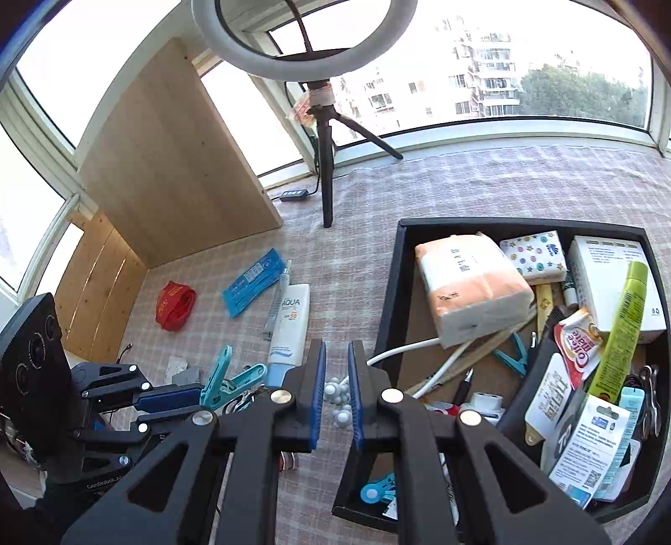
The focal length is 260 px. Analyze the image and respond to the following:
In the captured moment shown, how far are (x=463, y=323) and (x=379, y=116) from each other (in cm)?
41.1

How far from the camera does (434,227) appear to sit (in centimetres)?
27.1

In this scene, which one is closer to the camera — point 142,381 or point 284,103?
point 142,381

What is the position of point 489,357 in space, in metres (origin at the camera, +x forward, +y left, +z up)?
(0.216, -0.151, -0.078)

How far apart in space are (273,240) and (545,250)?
0.415 m

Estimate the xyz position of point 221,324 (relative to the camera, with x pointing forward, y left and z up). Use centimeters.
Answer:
(39.9, 19.3, -7.5)

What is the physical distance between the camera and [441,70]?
30.6cm

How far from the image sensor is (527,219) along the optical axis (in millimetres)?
219

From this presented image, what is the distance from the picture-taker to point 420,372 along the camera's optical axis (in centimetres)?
24.2

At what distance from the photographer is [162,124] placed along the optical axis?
0.315 m

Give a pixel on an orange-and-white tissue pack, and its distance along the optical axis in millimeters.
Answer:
(470, 289), 184 millimeters

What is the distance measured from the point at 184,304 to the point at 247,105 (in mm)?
410

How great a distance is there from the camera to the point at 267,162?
52.6cm

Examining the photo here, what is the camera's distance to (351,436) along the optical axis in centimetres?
23.5

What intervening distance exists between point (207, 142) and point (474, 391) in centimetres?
49.7

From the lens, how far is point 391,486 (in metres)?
0.177

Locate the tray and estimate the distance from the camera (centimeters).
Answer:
(388, 294), 25.4 centimeters

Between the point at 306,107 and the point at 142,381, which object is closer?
the point at 142,381

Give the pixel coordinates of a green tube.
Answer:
[623,327]

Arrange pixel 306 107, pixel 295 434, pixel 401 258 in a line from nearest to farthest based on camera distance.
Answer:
pixel 295 434 < pixel 401 258 < pixel 306 107
